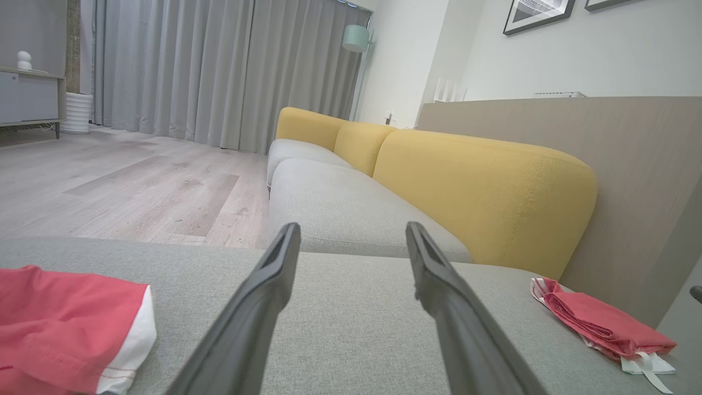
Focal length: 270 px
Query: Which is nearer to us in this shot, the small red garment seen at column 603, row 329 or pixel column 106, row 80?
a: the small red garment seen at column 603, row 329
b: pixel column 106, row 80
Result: a
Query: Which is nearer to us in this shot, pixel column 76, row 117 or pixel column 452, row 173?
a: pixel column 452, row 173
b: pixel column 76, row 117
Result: a
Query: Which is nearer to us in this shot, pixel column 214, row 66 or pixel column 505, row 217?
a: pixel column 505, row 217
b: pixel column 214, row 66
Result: a
